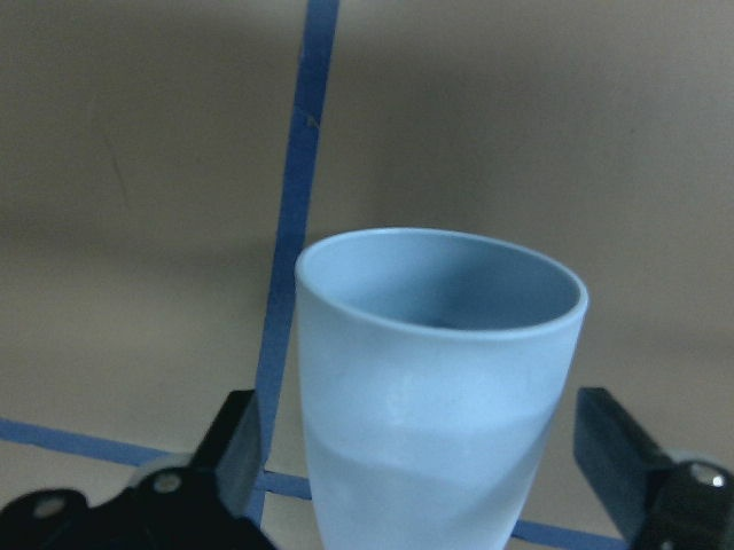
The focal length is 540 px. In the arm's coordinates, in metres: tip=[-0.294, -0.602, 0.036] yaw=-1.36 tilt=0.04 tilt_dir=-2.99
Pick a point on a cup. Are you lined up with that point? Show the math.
Cup: pixel (439, 335)
Where the gripper would land: (414, 403)
Error right in the image: about 0.005 m
Error up in the image: about 0.032 m
Image right, in the arm's axes = (cos(yaw), sin(yaw)) = (cos(-1.36), sin(-1.36)) = (0.209, -0.978)
Image up, in the arm's axes = (-sin(yaw), cos(yaw)) = (0.978, 0.209)
Move = error right * image right + error up * image up = 0.005 * (0.209, -0.978) + 0.032 * (0.978, 0.209) = (0.032, 0.002) m
New position = tip + move = (-0.294, -0.602) + (0.032, 0.002) = (-0.262, -0.600) m
Distance to move = sqrt(0.032^2 + 0.002^2) = 0.032 m
Lined up (within 0.02 m)? 0.032 >= 0.02, so no
